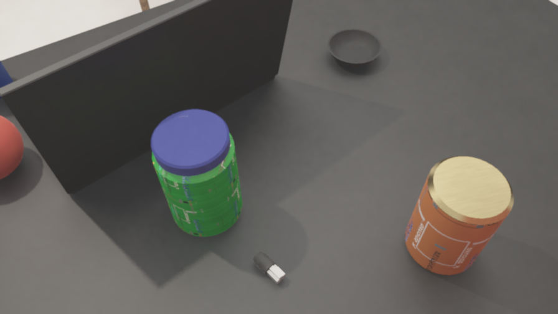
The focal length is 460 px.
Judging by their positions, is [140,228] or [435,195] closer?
[435,195]

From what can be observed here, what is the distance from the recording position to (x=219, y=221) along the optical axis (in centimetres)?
48.2

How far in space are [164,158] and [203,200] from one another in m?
0.06

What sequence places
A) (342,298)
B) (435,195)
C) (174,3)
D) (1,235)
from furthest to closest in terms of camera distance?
(174,3)
(1,235)
(342,298)
(435,195)

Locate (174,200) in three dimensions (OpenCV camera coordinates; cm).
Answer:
(-10.2, 4.3, 45.2)

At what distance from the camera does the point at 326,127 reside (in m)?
0.60

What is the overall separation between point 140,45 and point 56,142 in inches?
5.07

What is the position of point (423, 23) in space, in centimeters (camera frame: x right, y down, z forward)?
(22.8, -21.1, 73.2)

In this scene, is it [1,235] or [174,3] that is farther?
[174,3]

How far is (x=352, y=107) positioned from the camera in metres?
0.62

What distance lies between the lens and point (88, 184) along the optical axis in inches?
21.42

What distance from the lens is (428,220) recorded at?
0.42 metres

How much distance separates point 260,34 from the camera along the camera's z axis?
0.54 meters

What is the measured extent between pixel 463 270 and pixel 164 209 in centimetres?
32.8

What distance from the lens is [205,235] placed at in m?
0.50

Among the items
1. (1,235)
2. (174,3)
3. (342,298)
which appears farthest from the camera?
(174,3)

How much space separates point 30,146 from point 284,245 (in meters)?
0.35

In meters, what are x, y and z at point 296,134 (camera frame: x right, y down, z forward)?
(0.023, -0.029, 0.593)

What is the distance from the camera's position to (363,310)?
0.45 metres

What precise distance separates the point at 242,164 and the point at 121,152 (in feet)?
0.47

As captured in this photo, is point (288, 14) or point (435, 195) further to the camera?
point (288, 14)

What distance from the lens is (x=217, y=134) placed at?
42.8 cm

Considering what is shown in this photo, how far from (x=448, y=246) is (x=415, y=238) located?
40mm
